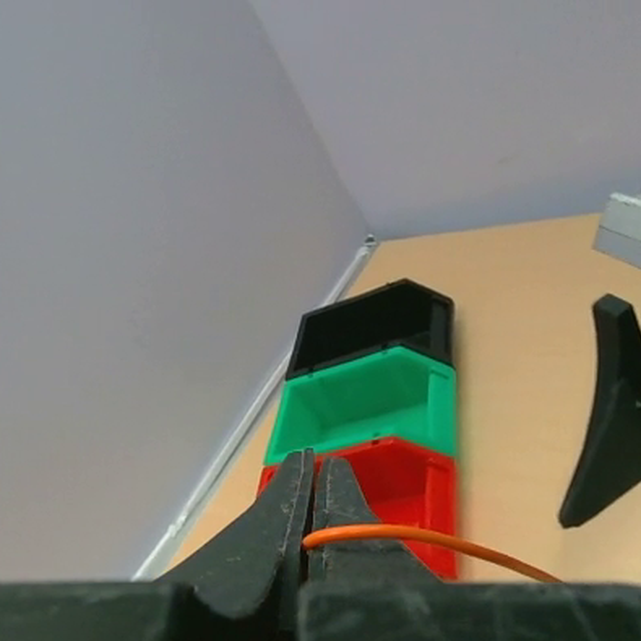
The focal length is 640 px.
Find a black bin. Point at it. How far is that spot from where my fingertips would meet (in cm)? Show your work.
Where the fingertips would meet: pixel (318, 466), depth ≈ 14.9 cm
Black bin: pixel (409, 315), depth ≈ 75.9 cm
Forward = object depth − fingertip depth = 75.9 − 14.9 = 61.0 cm
Right of the fingertips ≈ 8.4 cm
Down from the fingertips ≈ -11.3 cm
Distance = √(forward² + right² + down²) = √(61.0² + 8.4² + (-11.3)²) = 62.6 cm
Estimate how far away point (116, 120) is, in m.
0.675
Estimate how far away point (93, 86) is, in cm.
65.3
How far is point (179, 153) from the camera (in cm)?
74.0
